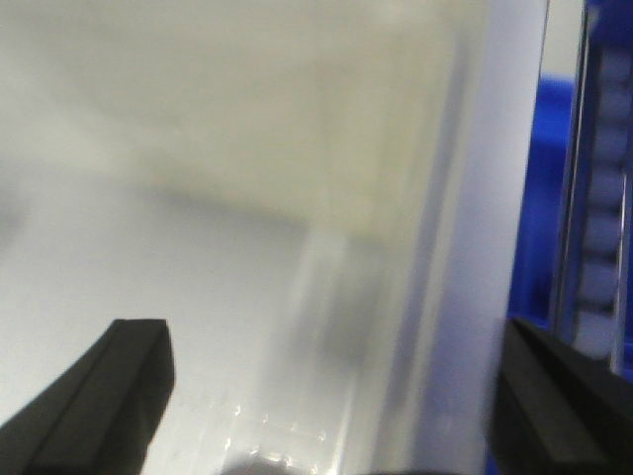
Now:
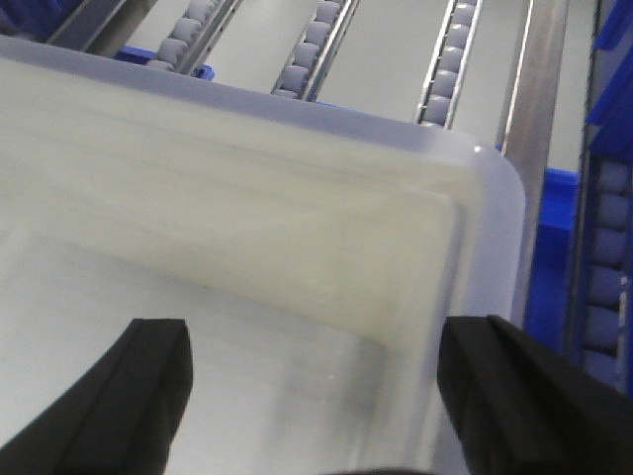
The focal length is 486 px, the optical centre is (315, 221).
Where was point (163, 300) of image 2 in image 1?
[146, 230]
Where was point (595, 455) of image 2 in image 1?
on the gripper
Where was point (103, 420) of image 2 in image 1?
on the gripper
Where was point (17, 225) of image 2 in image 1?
out of view
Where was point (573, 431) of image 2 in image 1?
on the gripper
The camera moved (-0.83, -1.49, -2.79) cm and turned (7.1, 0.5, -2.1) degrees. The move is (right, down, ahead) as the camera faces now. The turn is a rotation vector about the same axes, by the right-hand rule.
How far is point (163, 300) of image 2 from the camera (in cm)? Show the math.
In image 1: (146, 230)
Lens distortion: small
Without the rotation = (146, 230) rotated by (-7.1, -0.5, 2.1) degrees = (138, 284)
Parallax in x = 138 - 163 = -25 px
Pixels from centre = 138 - 315 = -177 px
Depth = (focal length * move right - pixels from centre * move ahead) / parallax = (486 * (-0.83) - (-177) * (-2.79)) / (-25) = (-403.38 - 493.83) / (-25) = -897.21 / (-25) = 35.9 cm
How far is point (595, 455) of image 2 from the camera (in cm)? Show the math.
In image 1: it moves with the camera, so can't triangulate
Depth ~ 7.1 cm
